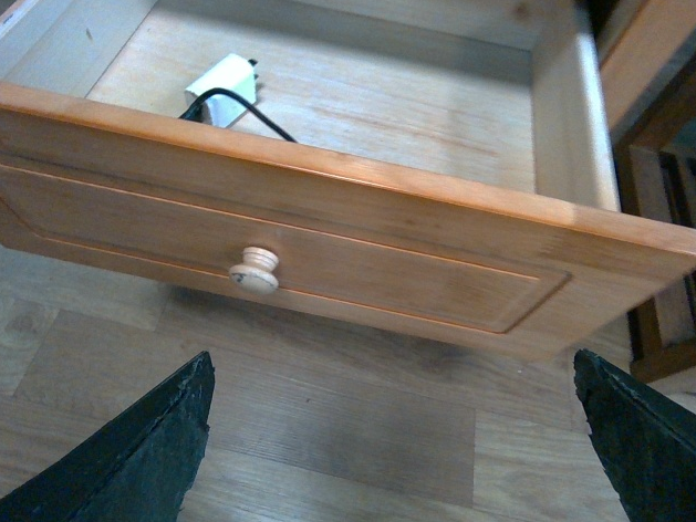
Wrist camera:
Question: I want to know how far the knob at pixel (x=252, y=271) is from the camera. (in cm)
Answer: 21.7 centimeters

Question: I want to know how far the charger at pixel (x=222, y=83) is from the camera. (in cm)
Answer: 30.1 centimeters

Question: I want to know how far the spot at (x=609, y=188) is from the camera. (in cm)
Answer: 23.1 centimeters

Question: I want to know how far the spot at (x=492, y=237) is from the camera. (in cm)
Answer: 18.5 centimeters

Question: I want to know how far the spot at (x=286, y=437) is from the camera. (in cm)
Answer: 50.1 centimeters

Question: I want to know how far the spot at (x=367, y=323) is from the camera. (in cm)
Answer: 28.8 centimeters

